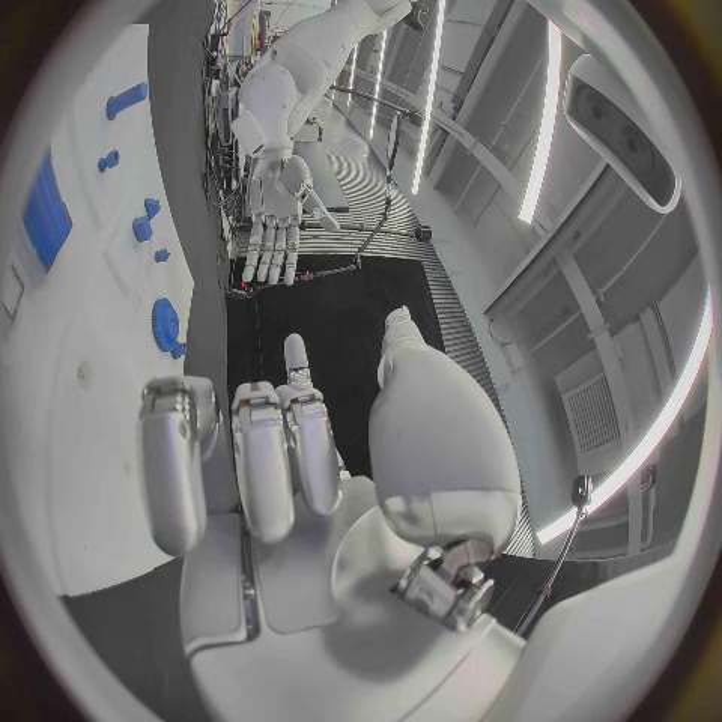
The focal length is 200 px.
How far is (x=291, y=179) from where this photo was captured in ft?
0.86

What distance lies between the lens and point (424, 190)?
8.226 ft

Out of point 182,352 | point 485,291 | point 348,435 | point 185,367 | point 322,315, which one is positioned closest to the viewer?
point 182,352

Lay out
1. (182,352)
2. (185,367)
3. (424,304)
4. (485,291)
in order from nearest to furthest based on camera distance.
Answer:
(182,352) → (185,367) → (424,304) → (485,291)

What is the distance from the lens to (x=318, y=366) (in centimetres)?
101.2

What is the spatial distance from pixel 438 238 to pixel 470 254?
476 millimetres

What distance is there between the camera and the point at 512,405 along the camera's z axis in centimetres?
155.5

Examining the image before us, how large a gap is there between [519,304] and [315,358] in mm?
2094

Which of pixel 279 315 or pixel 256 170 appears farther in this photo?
pixel 279 315

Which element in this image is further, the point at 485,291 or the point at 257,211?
the point at 485,291

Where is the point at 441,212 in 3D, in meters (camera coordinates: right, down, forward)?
(1.190, -1.623, 2.366)

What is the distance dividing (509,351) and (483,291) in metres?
0.62

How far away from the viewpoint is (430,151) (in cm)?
239.6

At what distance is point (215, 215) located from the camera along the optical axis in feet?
1.77

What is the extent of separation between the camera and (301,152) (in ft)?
2.39

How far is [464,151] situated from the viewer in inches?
79.90

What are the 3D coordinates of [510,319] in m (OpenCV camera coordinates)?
(1.792, -0.373, 1.914)

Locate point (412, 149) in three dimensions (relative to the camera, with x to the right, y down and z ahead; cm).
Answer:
(99.5, -289.5, 268.6)

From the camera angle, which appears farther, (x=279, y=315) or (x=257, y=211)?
(x=279, y=315)

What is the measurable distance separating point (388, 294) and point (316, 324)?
528 millimetres

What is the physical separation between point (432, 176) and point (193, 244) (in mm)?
3545

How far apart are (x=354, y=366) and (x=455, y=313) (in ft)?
3.15

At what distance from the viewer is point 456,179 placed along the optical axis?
227.5 cm
